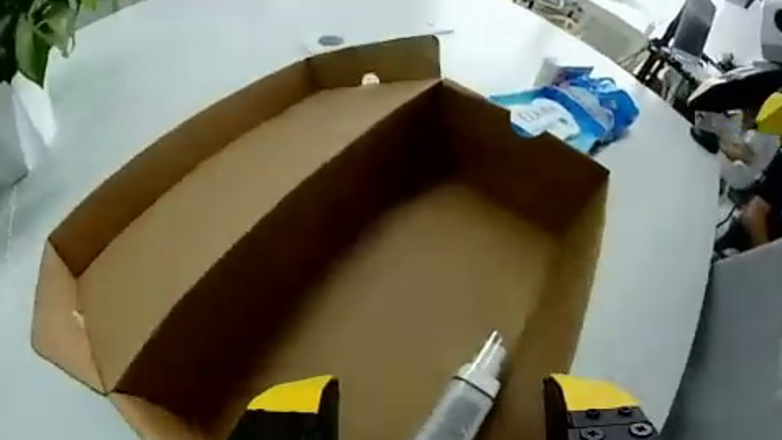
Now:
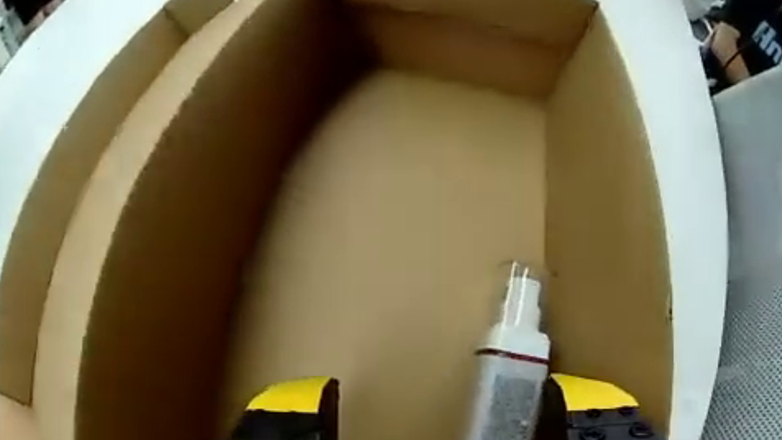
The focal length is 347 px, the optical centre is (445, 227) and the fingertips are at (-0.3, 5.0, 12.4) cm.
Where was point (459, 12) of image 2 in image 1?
[515, 155]
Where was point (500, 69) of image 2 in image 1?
[531, 204]
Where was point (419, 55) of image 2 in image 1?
[479, 176]
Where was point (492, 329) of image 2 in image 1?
[464, 365]
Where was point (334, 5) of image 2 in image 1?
[435, 122]
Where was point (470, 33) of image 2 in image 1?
[521, 171]
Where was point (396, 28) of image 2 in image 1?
[473, 152]
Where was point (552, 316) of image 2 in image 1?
[507, 372]
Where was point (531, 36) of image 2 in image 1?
[560, 185]
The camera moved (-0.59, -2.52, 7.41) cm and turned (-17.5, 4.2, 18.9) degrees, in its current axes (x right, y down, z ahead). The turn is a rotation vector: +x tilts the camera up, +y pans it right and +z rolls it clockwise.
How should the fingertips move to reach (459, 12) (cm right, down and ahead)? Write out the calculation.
Same point in image 1: (515, 155)
Lens distortion: too large to triangulate
Depth ≈ 16.8 cm
Right of the camera ≈ 0.8 cm
Down from the camera ≈ -12.1 cm
Offset = (right, down, depth) − fingertips = (0.8, -12.1, 16.8) − (-0.3, 5.0, 12.4) = (1.1, -17.1, 4.4) cm
Is that point where the fingertips would close? no
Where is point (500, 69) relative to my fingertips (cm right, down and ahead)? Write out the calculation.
Same point in image 1: (531, 204)
Lens distortion: too large to triangulate
Depth ≈ 20.3 cm
Right of the camera ≈ 3.5 cm
Down from the camera ≈ -10.1 cm
Offset = (right, down, depth) − fingertips = (3.5, -10.1, 20.3) − (-0.3, 5.0, 12.4) = (3.8, -15.1, 7.9) cm
Is that point where the fingertips would close? no
